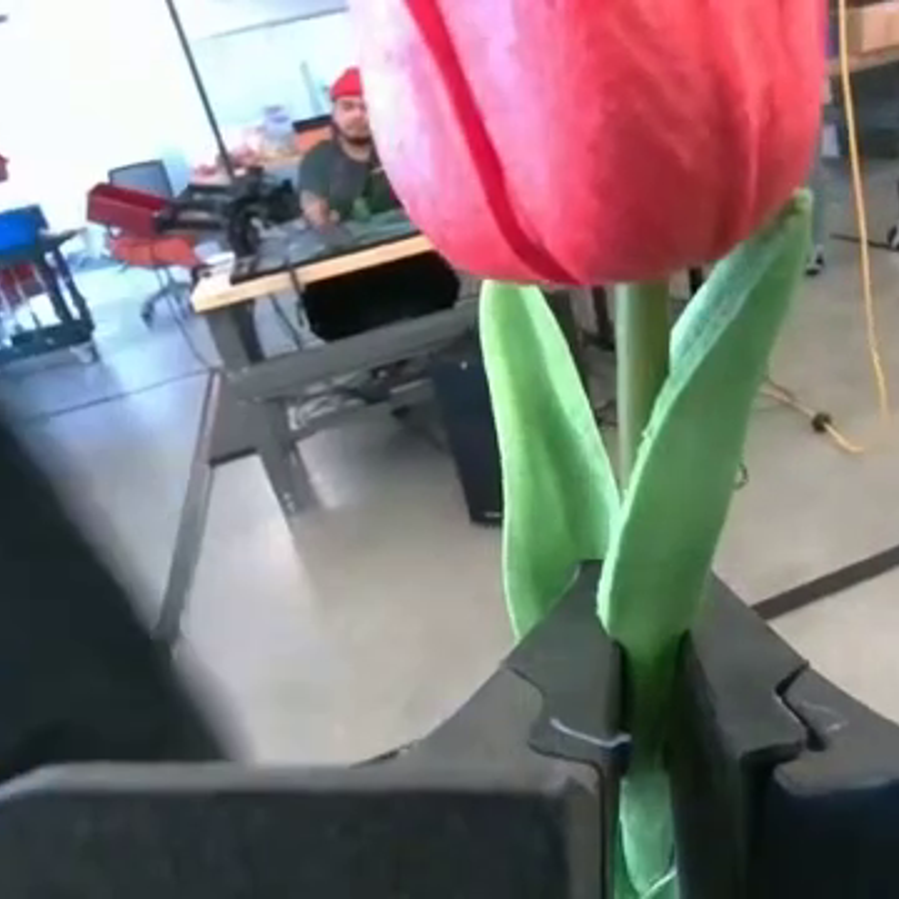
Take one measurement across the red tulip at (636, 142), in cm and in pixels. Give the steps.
Actual span ≈ 4.3 cm
Edges: (378, 142), (815, 142)
Span in the image = 815 − 378 = 437 px
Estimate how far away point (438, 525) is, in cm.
258.7
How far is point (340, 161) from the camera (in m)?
2.96
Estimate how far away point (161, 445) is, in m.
3.61
